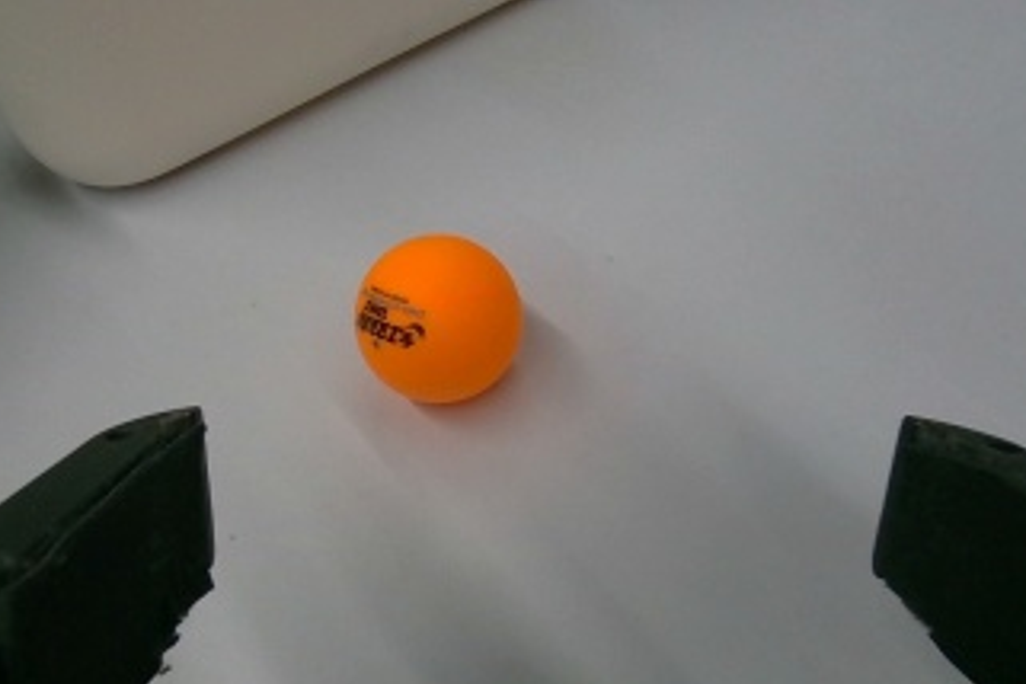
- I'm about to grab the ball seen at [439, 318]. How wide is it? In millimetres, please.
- 38 millimetres.
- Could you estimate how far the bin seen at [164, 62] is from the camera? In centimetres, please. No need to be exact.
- 21 centimetres.
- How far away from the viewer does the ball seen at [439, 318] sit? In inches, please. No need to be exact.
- 6 inches.
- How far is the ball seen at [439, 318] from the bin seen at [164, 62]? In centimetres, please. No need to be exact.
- 14 centimetres.
